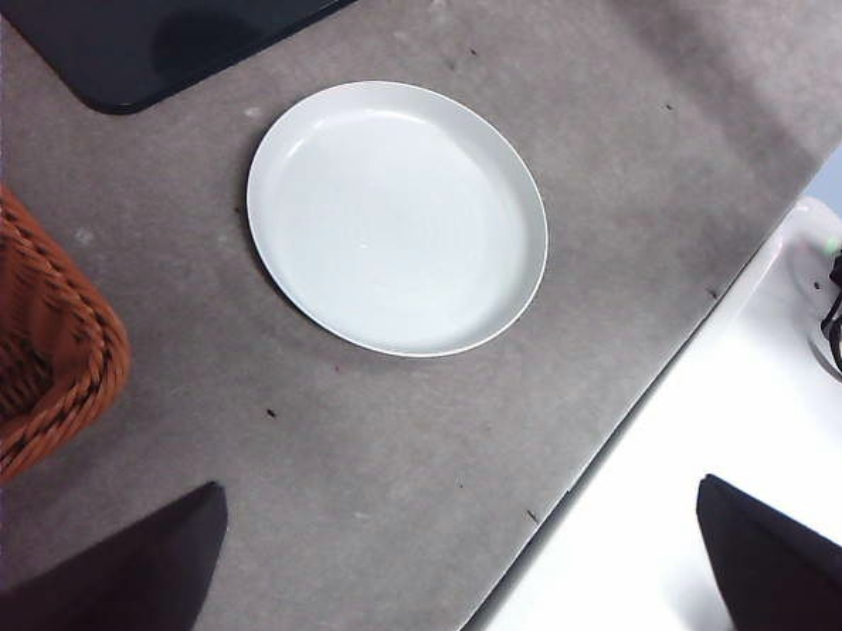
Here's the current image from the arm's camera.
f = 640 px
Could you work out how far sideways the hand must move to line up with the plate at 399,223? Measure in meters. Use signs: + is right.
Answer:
-0.042
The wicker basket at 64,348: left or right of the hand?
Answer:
left
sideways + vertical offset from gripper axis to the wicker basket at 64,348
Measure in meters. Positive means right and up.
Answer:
-0.180, -0.034
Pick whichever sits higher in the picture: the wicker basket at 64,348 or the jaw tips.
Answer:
the wicker basket at 64,348
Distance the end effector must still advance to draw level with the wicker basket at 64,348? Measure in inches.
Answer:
6.5
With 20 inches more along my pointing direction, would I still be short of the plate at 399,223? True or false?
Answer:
false
